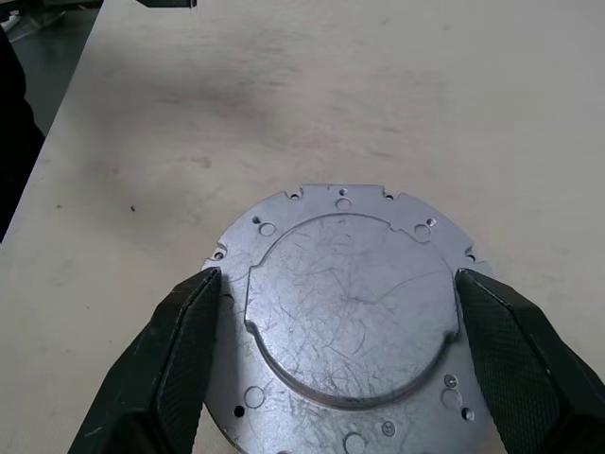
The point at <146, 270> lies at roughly 15.2 cm from the camera.
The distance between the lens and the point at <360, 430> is 8.0 cm.
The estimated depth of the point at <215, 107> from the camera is 22.1 cm.
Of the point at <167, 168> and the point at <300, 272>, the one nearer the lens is the point at <300, 272>.
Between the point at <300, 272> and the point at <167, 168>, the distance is 11.8 cm.
